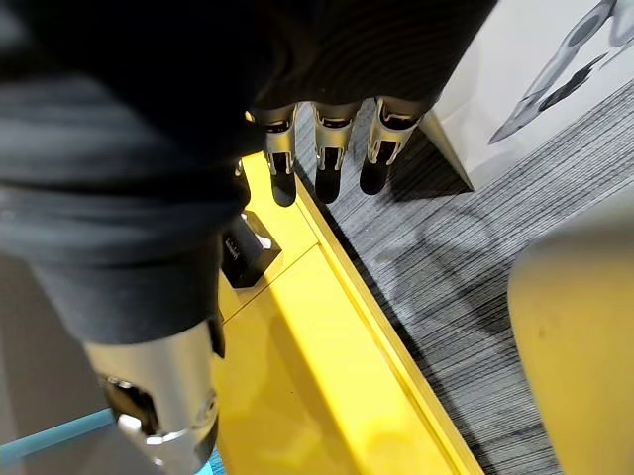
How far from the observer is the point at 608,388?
0.069 m

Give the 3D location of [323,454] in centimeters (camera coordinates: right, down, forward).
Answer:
(2.0, 29.7, 42.9)

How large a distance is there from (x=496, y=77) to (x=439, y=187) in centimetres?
31.3

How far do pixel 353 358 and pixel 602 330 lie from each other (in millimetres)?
394

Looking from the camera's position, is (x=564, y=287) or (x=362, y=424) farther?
(x=362, y=424)

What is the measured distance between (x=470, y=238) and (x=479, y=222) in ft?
0.106

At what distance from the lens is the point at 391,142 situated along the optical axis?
0.122m

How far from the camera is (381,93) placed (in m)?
0.070

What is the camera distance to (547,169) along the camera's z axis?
0.464 meters

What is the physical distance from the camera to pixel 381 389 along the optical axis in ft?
1.351

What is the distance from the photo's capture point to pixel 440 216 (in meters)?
0.546

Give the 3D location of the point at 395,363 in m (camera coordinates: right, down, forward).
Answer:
(0.118, 0.157, 0.409)

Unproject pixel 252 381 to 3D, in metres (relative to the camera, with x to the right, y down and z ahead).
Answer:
(-0.092, 0.213, 0.479)

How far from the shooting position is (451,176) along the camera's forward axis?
0.535 m

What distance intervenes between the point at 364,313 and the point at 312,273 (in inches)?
3.96

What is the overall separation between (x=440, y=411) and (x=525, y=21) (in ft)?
1.393

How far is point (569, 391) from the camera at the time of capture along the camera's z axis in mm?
76

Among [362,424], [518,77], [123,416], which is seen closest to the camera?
[123,416]

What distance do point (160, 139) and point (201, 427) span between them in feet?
0.218

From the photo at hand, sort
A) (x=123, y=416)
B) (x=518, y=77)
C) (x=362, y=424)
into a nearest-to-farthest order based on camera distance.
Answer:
(x=123, y=416) → (x=518, y=77) → (x=362, y=424)

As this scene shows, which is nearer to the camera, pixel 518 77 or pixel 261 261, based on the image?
pixel 518 77

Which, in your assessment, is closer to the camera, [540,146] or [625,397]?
[625,397]

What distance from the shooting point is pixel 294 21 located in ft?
0.153
